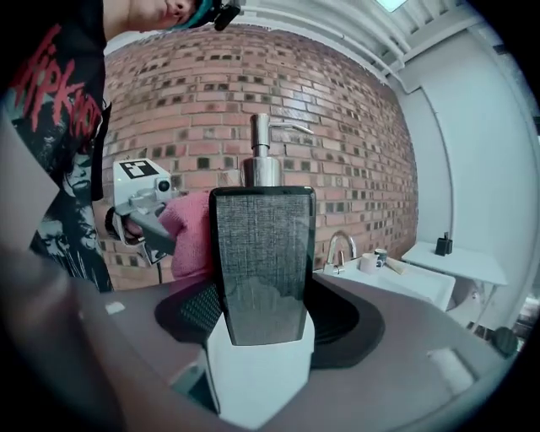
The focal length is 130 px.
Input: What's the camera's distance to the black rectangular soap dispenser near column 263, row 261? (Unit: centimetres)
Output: About 7.1 centimetres
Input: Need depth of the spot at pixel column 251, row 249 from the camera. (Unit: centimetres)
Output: About 7.0 centimetres
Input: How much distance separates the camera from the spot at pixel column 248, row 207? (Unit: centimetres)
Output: About 6.8 centimetres
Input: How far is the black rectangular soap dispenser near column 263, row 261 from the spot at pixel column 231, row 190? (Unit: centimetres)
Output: About 4.5 centimetres
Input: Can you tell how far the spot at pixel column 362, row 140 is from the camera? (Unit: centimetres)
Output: About 58.5 centimetres
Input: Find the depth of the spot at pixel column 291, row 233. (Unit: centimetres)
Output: About 7.2 centimetres
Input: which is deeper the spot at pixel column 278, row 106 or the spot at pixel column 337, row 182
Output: The spot at pixel column 337, row 182
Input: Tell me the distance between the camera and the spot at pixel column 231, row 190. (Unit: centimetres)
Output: About 6.8 centimetres
